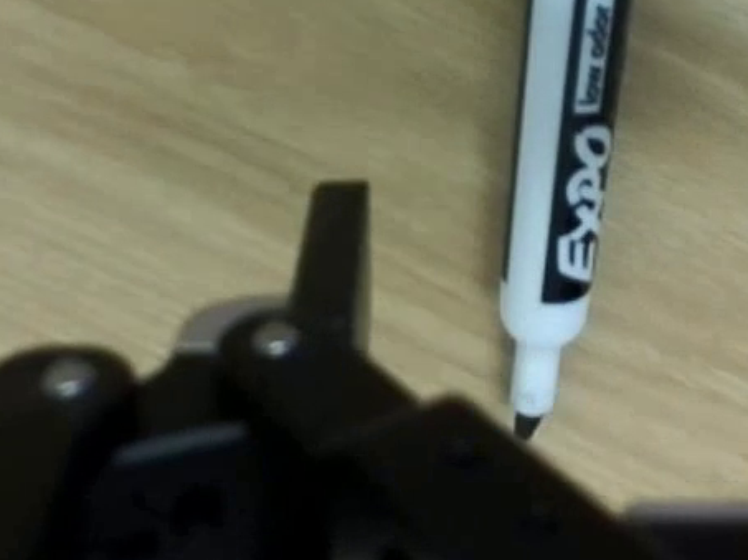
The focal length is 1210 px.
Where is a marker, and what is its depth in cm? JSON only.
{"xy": [565, 131], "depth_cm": 20.7}
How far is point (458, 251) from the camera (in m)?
0.23
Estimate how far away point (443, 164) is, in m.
0.23
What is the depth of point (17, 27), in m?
0.22
